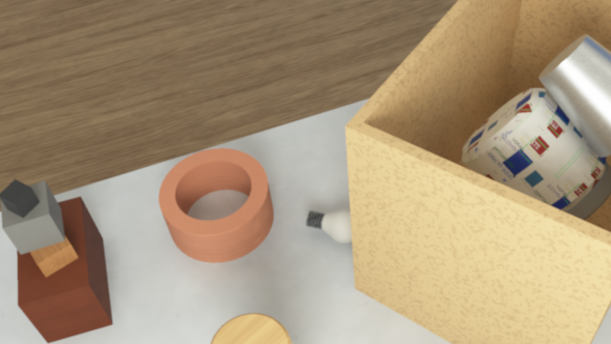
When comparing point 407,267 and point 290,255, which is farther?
point 290,255

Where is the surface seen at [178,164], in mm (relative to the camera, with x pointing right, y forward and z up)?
(-130, 719, 8)

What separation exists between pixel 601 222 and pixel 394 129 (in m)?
0.268

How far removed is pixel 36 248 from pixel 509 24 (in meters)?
0.487

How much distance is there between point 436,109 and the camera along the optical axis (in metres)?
0.614

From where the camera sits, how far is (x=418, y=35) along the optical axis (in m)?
2.314

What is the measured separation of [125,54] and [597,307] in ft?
7.000

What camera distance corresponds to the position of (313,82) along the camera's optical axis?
221.3cm

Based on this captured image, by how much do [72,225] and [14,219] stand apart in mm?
73

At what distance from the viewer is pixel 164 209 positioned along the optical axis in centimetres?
68.2

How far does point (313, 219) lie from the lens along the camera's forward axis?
0.691 metres

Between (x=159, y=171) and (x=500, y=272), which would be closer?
(x=500, y=272)

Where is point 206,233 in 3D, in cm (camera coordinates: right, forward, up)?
(-9.3, 66.0, -5.7)

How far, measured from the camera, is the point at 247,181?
28.37 inches

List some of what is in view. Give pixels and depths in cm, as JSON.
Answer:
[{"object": "jar", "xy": [540, 155], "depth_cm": 54.8}, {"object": "block", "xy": [71, 285], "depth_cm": 60.7}, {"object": "cup", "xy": [590, 92], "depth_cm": 52.0}, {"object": "bulb", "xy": [332, 224], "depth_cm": 67.8}]

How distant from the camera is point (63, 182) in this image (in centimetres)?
202.9

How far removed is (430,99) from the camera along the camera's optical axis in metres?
0.591

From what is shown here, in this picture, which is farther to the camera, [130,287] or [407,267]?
[130,287]
